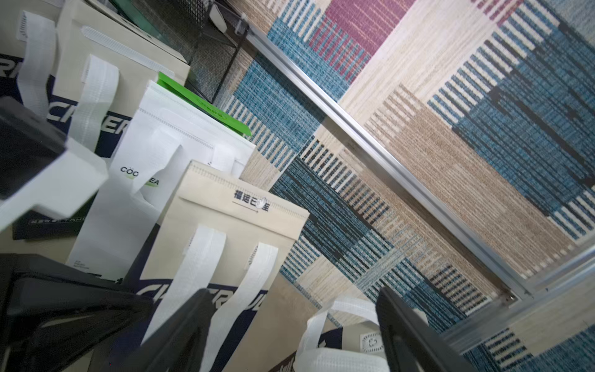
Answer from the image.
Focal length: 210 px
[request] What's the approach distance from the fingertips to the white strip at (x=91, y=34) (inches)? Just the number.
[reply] 7.4
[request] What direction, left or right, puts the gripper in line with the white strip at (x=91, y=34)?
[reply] left
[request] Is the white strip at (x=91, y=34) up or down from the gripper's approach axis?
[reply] up
